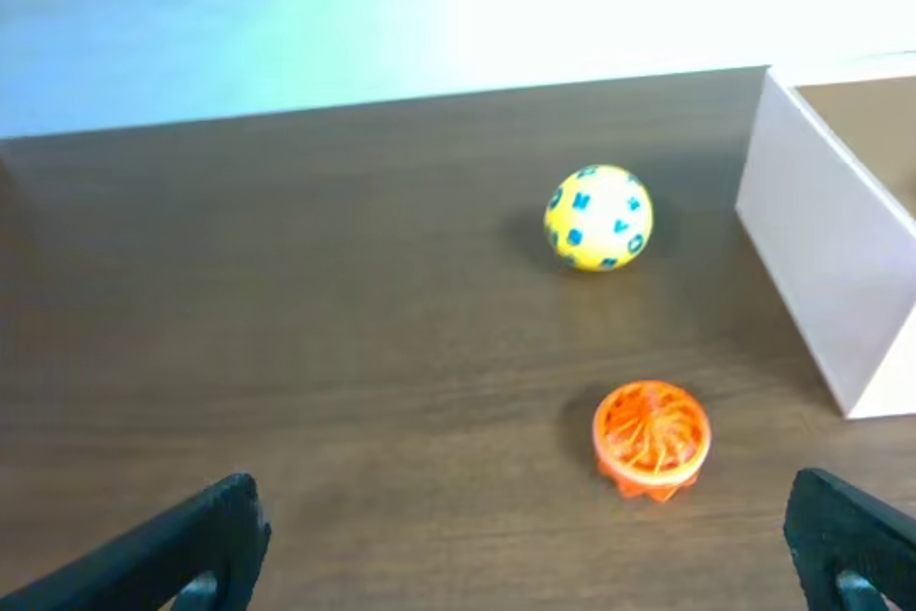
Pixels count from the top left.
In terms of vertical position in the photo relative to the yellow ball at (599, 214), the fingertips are further down.
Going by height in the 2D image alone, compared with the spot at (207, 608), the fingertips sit higher.
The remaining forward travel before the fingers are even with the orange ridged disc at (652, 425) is 128 mm.
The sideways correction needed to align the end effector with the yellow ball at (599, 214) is 40 mm right.
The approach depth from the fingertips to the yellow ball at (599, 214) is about 241 mm.
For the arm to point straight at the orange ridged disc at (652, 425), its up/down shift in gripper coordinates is 84 mm down.
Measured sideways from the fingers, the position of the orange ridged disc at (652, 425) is 55 mm right.
